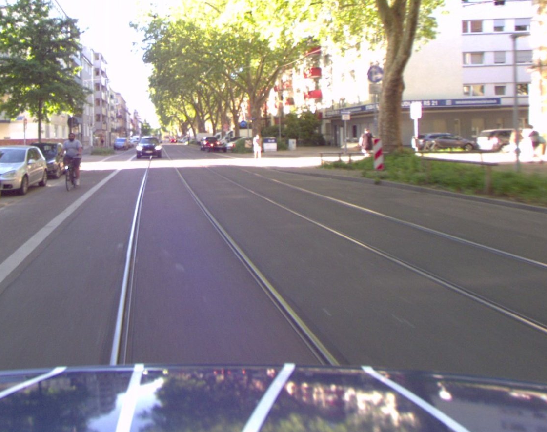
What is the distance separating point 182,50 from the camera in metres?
44.6

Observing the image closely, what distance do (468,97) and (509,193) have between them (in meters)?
34.7

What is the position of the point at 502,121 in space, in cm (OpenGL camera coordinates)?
(1868, 850, -4478)

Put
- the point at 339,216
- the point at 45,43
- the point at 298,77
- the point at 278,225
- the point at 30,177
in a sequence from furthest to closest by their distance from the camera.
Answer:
the point at 298,77
the point at 45,43
the point at 30,177
the point at 339,216
the point at 278,225

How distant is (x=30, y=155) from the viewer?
42.4ft

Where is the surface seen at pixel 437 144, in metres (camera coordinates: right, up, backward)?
(10.28, 4.96, -33.60)

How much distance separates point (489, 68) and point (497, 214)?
1474 inches

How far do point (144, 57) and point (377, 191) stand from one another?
34092 millimetres

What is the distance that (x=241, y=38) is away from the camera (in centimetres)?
3984

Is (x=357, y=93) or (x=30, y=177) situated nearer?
(x=30, y=177)

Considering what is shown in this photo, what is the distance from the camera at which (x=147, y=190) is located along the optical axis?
1365 cm

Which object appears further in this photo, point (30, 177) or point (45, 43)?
point (45, 43)

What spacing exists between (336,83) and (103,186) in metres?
43.9

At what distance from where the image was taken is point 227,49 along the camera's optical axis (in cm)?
4027

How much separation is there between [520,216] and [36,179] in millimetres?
12500

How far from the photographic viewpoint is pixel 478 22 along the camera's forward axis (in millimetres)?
44218

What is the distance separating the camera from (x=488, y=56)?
43.6 meters

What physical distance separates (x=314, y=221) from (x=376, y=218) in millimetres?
1313

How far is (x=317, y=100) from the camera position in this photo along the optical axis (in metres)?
60.9

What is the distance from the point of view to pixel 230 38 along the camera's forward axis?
3903 centimetres

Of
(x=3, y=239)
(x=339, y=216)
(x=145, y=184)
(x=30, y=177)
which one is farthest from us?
(x=145, y=184)

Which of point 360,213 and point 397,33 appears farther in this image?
point 397,33

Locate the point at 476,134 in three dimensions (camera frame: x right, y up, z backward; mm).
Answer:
(16573, 7429, -44535)
